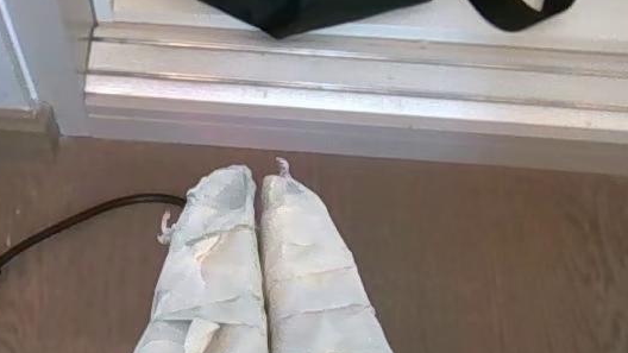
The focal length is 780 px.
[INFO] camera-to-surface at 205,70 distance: 796 mm
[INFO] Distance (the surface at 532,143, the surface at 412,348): 247 mm
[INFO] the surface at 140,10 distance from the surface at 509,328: 494 mm
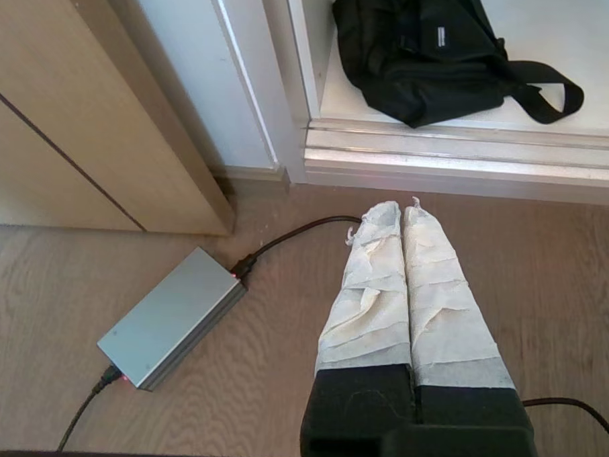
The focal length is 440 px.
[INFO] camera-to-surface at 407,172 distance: 776 mm
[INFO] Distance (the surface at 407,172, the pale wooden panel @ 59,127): 524 mm
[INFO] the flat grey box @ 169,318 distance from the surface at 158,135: 308 mm
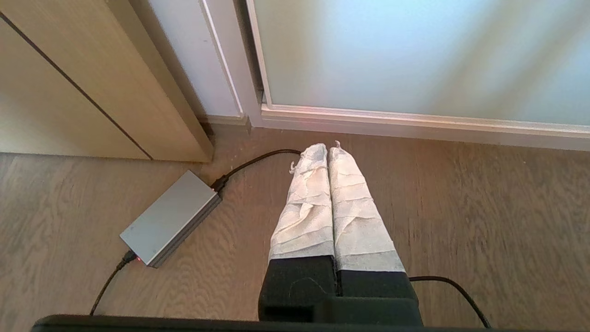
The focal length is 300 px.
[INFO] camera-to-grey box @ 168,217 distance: 691 mm
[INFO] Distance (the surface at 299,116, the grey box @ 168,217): 409 mm
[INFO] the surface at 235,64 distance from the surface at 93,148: 432 mm
